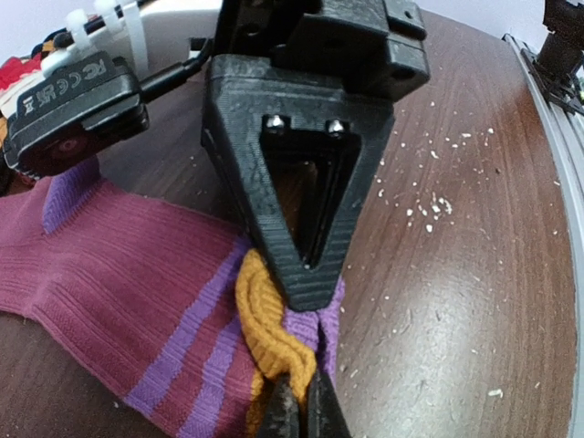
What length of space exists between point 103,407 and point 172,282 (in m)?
0.061

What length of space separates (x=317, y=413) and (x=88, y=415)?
9.4 cm

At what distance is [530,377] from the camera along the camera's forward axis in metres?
0.102

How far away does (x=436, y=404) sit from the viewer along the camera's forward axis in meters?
0.098

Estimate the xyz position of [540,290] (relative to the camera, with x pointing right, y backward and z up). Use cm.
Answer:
(12.8, -12.7, -3.4)

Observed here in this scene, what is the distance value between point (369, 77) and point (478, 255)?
106 mm

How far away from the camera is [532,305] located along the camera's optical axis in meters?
0.123

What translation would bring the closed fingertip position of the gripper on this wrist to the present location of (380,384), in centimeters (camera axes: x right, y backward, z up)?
(3.0, -1.0, -0.7)

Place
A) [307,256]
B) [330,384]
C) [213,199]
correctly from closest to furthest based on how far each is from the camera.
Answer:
1. [330,384]
2. [307,256]
3. [213,199]

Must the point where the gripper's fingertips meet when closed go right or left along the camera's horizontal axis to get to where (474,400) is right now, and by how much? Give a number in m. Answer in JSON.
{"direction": "right", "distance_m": 0.071}

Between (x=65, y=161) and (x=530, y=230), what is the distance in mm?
235

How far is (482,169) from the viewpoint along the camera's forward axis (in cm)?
17.7

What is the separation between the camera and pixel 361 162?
100 millimetres

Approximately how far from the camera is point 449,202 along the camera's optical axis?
15.8 centimetres

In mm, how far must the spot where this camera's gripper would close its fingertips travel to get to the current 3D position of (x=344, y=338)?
28

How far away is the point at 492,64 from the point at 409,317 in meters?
0.369

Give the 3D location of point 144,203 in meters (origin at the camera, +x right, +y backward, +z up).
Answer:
(-0.077, -0.138, 0.012)

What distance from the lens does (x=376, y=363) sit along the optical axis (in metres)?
0.108

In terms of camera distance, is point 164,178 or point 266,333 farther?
point 164,178

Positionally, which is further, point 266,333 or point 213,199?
point 213,199

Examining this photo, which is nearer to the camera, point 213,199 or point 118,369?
point 118,369

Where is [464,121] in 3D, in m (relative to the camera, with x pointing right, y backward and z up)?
(0.129, -0.208, 0.083)

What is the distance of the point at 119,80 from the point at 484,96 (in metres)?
0.299

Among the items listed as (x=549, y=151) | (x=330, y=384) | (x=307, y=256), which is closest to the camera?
(x=330, y=384)

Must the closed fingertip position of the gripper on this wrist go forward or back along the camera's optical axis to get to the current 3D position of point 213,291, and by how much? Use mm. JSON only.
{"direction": "forward", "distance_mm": 20}

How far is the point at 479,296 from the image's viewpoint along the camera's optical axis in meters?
0.125

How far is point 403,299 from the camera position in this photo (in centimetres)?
12.4
